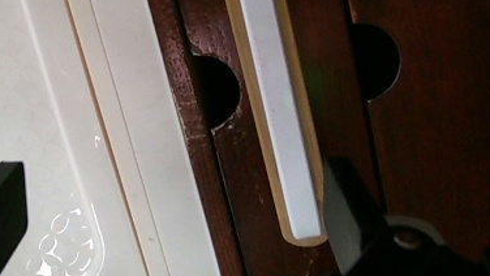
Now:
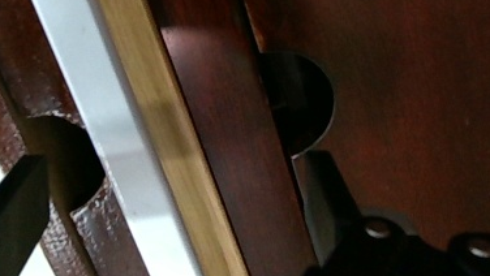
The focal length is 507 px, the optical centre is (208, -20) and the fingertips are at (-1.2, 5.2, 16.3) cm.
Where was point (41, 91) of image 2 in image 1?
[206, 38]
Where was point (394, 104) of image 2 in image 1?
[441, 70]
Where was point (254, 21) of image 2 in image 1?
[351, 2]
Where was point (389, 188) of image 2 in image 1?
[435, 132]
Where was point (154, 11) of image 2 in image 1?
out of view
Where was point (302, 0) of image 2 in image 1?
out of view
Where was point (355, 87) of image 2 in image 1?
[415, 55]
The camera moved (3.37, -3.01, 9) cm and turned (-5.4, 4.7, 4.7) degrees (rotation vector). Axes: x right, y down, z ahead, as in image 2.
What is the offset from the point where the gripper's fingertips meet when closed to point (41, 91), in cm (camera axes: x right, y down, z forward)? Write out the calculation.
Match in image 1: (206, 38)
Lens distortion: small
Without the rotation = (206, 38) rotated by (5.4, -4.7, -4.7) degrees = (167, -8)
Shift in x = 167 - 41 = 126 px
Pixels from centre = 167 - 208 = -41 px
Depth = (focal length * move right - pixels from centre * move ahead) / shift = (507 * 3.37 - (-41) * 9) / 126 = (1708.59 - (-369)) / 126 = 2077.59 / 126 = 16.5 cm
Right of the camera = (x - centre x) * depth / focal length = (41 - 208) * 16.5 / 507 = -5.4 cm
Down from the camera = (y - centre y) * depth / focal length = (91 - (-20)) * 16.5 / 507 = 3.6 cm
From the fingertips = (right, down, depth) - fingertips = (-5.4, 3.6, 16.5) - (-1.2, 5.2, 16.3) = (-4.2, -1.6, 0.2) cm
Would the fingertips close on that exact spot? maybe
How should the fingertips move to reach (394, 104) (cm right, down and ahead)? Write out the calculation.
Match in image 1: (441, 70)
Lens distortion: small
Without the rotation = (441, 70) rotated by (5.4, -4.7, -4.7) degrees = (395, 2)
Shift in y = 2 - 104 = -102 px
Pixels from centre = 2 - (-20) = 22 px
Depth = (focal length * move down - pixels from centre * move ahead) / shift = (507 * (-3.01) - 22 * 9) / (-102) = (-1526.07 - 198) / (-102) = -1724.07 / (-102) = 16.9 cm
Right of the camera = (x - centre x) * depth / focal length = (394 - 208) * 16.9 / 507 = 6.2 cm
Down from the camera = (y - centre y) * depth / focal length = (104 - (-20)) * 16.9 / 507 = 4.1 cm
From the fingertips = (right, down, depth) - fingertips = (6.2, 4.1, 16.9) - (-1.2, 5.2, 16.3) = (7.4, -1.1, 0.6) cm
Would the fingertips close on that exact spot? no
